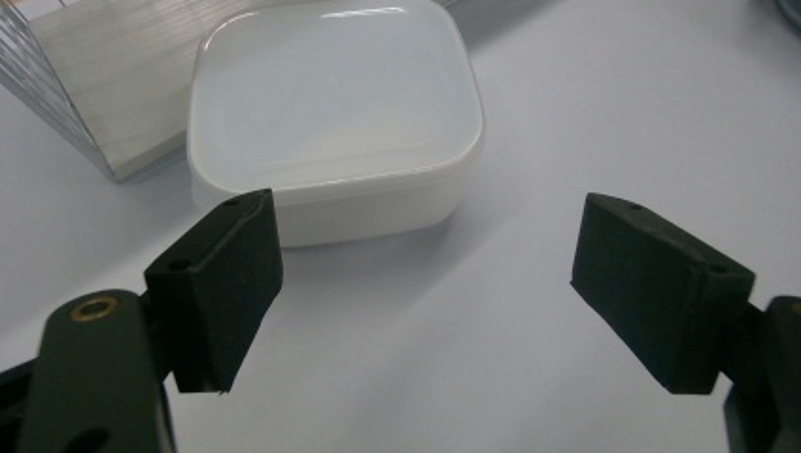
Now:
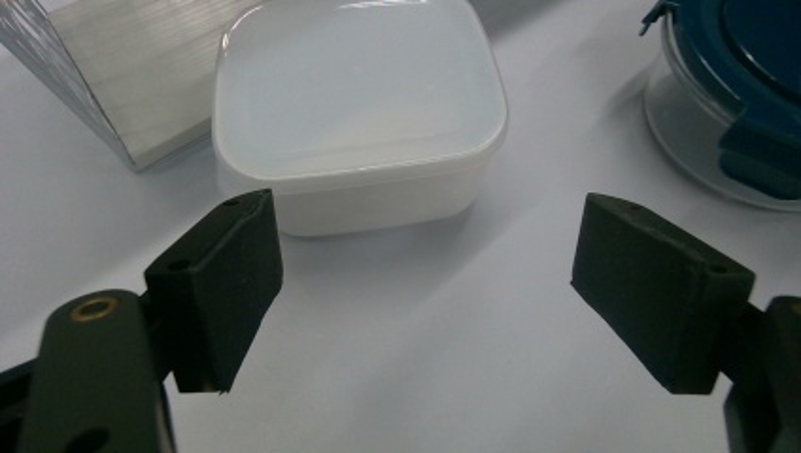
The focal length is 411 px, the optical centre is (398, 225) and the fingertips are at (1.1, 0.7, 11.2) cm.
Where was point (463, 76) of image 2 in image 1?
[439, 87]
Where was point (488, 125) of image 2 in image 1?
[466, 136]
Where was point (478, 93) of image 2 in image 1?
[454, 104]
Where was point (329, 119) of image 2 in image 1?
[306, 131]
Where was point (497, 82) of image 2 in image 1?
[472, 93]
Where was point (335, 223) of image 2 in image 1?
[318, 234]
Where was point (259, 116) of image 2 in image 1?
[235, 128]
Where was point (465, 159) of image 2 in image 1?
[444, 170]
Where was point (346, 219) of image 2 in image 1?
[329, 230]
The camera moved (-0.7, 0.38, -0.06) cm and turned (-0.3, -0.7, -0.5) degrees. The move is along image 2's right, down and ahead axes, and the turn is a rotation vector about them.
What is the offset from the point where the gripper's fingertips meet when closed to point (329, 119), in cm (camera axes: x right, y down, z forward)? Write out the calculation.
Match in image 1: (306, 131)
Lens distortion: small
Without the rotation = (306, 131) rotated by (0.3, 0.7, 0.5) degrees = (312, 128)
Disparity in x = 312 - 329 = -17 px
Pixels from centre = 312 - 398 = -86 px
Depth = (focal length * move right - pixels from centre * move ahead) / disparity = (411 * (-0.7) - (-86) * (-0.06)) / (-17) = (-287.7 - 5.16) / (-17) = -292.86 / (-17) = 17.2 cm
Right of the camera = (x - centre x) * depth / focal length = (329 - 398) * 17.2 / 411 = -2.9 cm
Down from the camera = (y - centre y) * depth / focal length = (119 - 225) * 17.2 / 411 = -4.4 cm
From the fingertips = (right, down, depth) - fingertips = (-2.9, -4.4, 17.2) - (1.1, 0.7, 11.2) = (-4.0, -5.1, 6.0) cm
If I closed now, would that point be between the fingertips? no
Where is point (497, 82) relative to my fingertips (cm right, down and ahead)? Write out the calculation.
Match in image 1: (472, 93)
Lens distortion: small, but there's too little parallax to triangulate reliably
Depth by eye ≈ 17.7 cm
Right of the camera = (x - centre x) * depth / focal length = (497 - 398) * 17.7 / 411 = 4.3 cm
Down from the camera = (y - centre y) * depth / focal length = (82 - 225) * 17.7 / 411 = -6.2 cm
From the fingertips = (right, down, depth) - fingertips = (4.3, -6.2, 17.7) - (1.1, 0.7, 11.2) = (3.2, -6.9, 6.5) cm
If I closed now, would that point be between the fingertips? no
